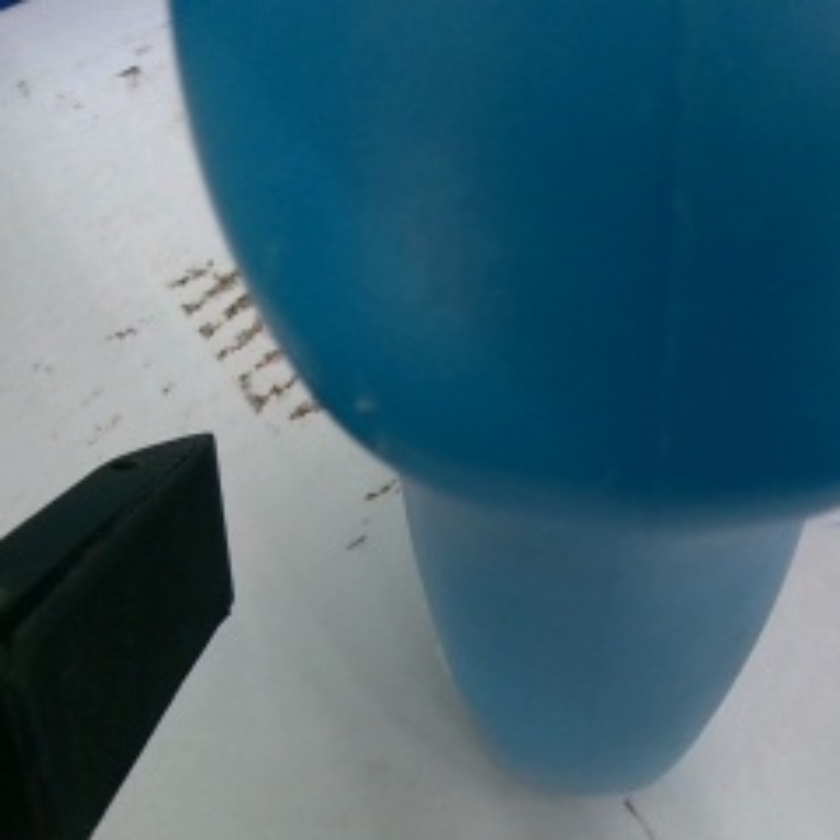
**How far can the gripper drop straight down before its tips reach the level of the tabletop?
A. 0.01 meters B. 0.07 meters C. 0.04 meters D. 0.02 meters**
B

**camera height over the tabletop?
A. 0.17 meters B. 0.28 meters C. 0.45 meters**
A

